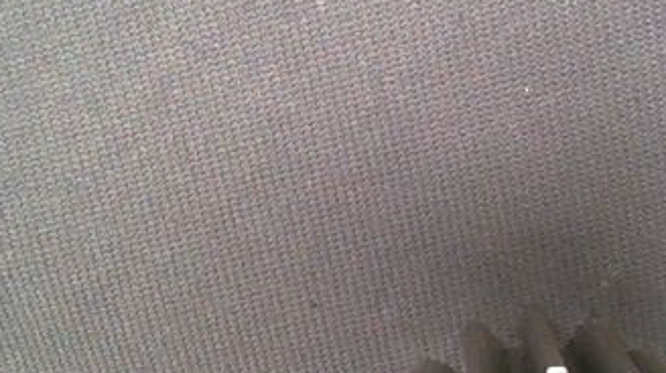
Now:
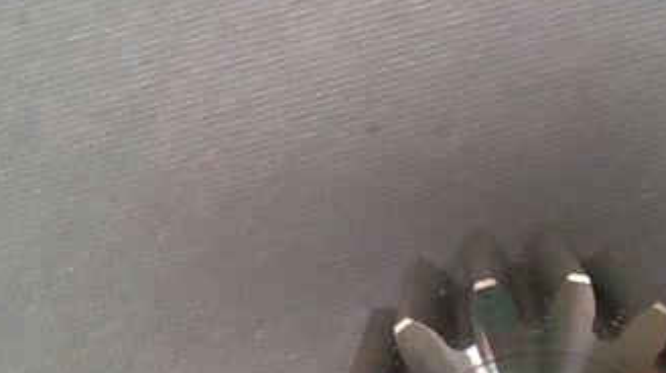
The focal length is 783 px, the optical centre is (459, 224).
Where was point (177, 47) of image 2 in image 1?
[141, 248]
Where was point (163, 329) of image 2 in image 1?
out of view
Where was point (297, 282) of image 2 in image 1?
out of view
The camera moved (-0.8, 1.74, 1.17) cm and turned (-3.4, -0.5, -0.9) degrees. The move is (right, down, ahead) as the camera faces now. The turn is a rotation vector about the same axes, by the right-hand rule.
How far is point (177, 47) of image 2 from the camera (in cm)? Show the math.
Same point in image 1: (141, 248)
Lens distortion: small
With the camera's turn undone = (141, 248) rotated by (3.4, 0.5, 0.9) degrees = (149, 197)
Shift in y = 197 - 47 = 150 px
Pixels from centre = 197 - 224 = -27 px
Depth = (focal length * move down - pixels from centre * move ahead) / shift = (783 * 1.74 - (-27) * 1.17) / 150 = (1362.42 - (-31.59)) / 150 = 1394.01 / 150 = 9.3 cm
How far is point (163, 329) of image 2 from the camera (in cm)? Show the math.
Same point in image 1: out of view, so can't triangulate
Estimated depth: about 9.9 cm
